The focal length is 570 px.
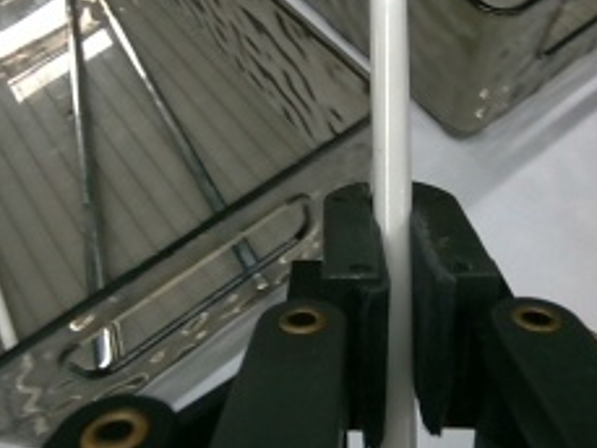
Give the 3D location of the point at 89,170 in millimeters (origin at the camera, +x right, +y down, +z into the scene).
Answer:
(-91, -24, 254)

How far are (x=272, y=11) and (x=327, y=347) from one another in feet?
0.53

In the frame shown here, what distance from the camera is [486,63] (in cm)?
20.1

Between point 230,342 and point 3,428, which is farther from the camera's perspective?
point 230,342

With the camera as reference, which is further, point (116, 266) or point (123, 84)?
point (123, 84)

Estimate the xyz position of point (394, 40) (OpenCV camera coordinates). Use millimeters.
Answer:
(16, -31, 92)

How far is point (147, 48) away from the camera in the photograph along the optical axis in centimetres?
28.4

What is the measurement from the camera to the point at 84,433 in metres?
0.06

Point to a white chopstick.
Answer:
[387, 74]

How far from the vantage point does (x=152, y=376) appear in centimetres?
20.8

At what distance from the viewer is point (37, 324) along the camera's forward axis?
0.733ft

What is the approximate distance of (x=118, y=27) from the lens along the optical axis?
292mm

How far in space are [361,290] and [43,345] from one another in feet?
0.33

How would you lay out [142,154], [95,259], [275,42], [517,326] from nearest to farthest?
1. [517,326]
2. [275,42]
3. [95,259]
4. [142,154]

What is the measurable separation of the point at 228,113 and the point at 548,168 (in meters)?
0.14

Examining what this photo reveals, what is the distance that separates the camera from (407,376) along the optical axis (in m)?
0.09

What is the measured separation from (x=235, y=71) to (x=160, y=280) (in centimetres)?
14.5

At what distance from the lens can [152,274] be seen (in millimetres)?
152
